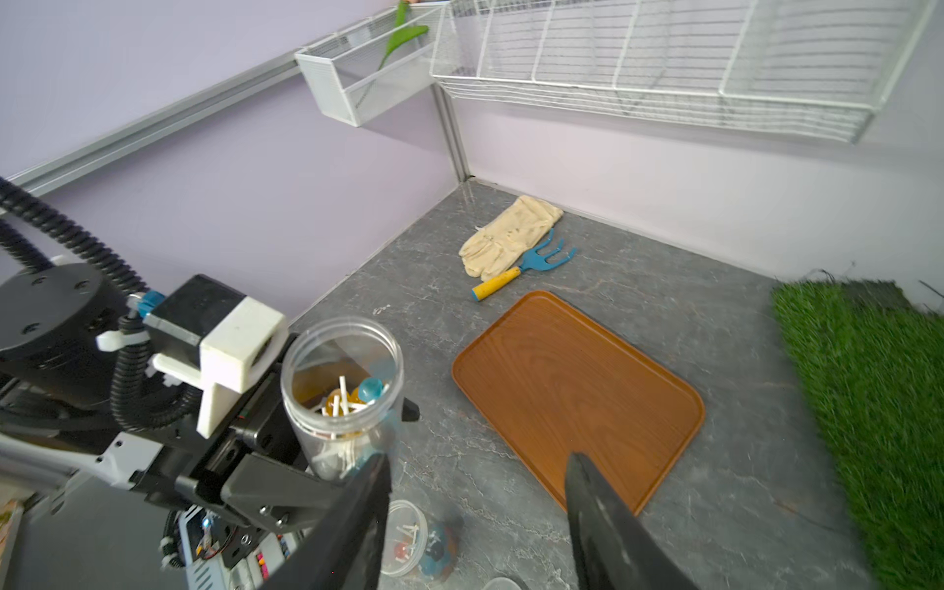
- Would a small rightward shift of the gripper, as seen by the wrist camera, take it away from or toward the plastic jar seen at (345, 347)?
A: toward
B: away from
- B
- Of the statements the lid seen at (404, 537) is nearer or the plastic jar is nearer, regarding closeness to the lens, which one holds?
A: the plastic jar is nearer
B: the lid is nearer
- A
- If two balls were rolled at equal speed straight from the camera, one to the lid and one to the plastic jar, which object would be hit later, the lid or the plastic jar?
A: the lid
B: the plastic jar
- A
